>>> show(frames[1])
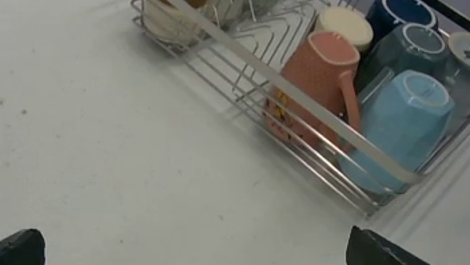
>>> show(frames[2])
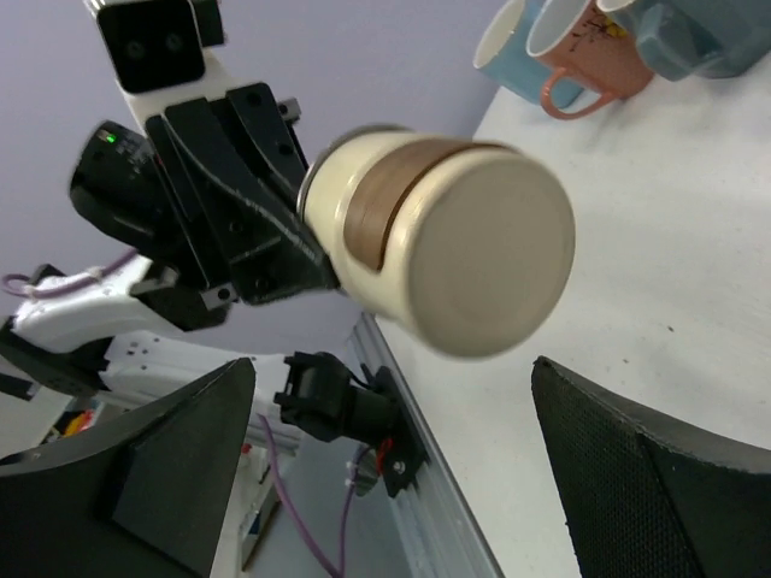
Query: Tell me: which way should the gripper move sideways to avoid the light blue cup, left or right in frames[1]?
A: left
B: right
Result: A
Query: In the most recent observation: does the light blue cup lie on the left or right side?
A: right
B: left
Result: A
